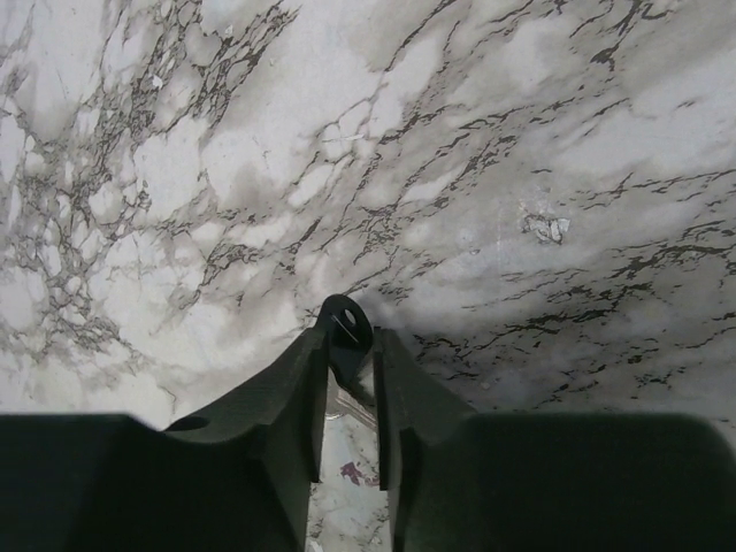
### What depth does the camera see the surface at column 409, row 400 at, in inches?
around 3.4 in

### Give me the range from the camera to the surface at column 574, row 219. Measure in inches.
around 4.5 in

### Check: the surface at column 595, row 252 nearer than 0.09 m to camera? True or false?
false

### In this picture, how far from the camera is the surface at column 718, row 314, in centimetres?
around 10.0 cm

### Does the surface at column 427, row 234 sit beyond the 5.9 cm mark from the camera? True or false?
true

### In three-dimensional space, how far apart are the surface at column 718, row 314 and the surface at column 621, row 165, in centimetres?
around 4.0 cm

